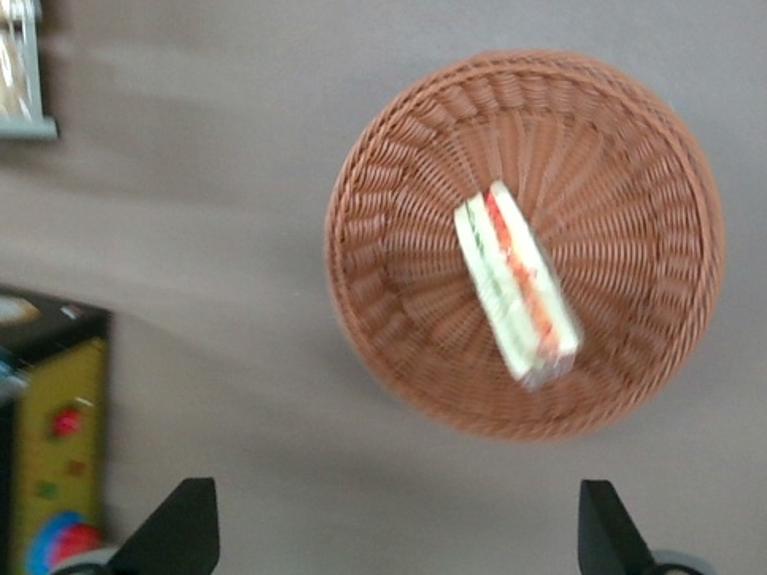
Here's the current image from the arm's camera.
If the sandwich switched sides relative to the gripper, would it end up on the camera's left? Yes.
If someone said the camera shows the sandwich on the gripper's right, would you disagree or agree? Agree.
